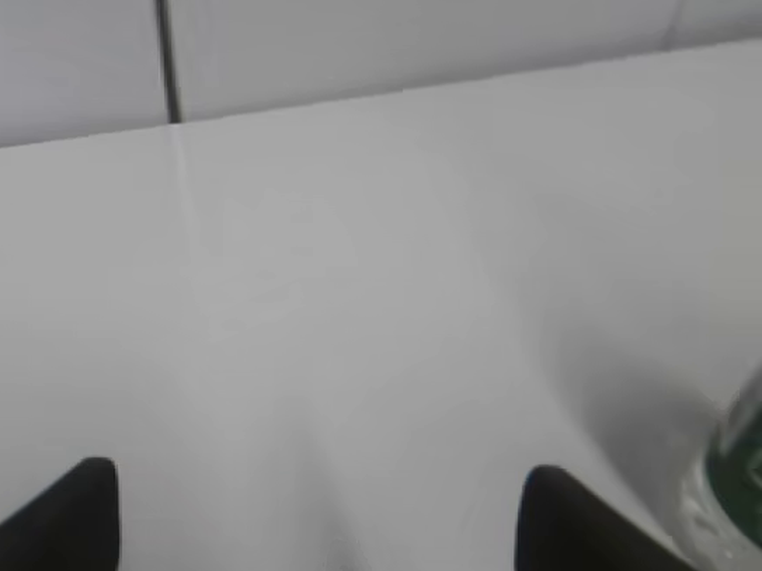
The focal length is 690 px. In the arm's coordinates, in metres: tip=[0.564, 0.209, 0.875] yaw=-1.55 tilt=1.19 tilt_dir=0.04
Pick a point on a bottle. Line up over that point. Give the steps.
Bottle: at (731, 476)
Where the gripper would land: below the picture
Error right in the picture ≈ 0.120 m
Error up in the picture ≈ 0.054 m
Picture right, in the arm's axes = (cos(yaw), sin(yaw)) = (cos(-1.55), sin(-1.55)) = (0.021, -1.000)
Picture up, in the arm's axes = (-sin(yaw), cos(yaw)) = (1.000, 0.021)
Move = error right × picture right + error up × picture up = 0.120 × (0.021, -1.000) + 0.054 × (1.000, 0.021) = (0.057, -0.119) m
Goal = tip + move = (0.564, 0.209) + (0.057, -0.119) = (0.621, 0.090) m
Distance to move = √(0.057² + (-0.119)²) = 0.132 m
Lined up before the move (within 0.02 m)? 0.132 ≥ 0.02, so no
